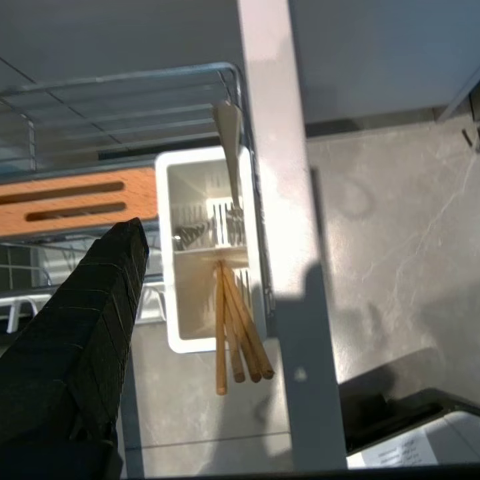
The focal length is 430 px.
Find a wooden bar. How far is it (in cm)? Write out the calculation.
Pixel: (9, 213)
Opposite edges: (4, 185), (11, 236)
Apparent size = √((11 − 4)² + (236 − 185)²) = 51 px
True size ≈ 4.2 cm
Depth = focal length × true size / apparent size = 430 × 4.2 / 51 = 35.4 cm
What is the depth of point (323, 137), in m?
0.899
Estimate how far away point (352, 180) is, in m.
0.891
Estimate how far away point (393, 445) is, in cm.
62.6
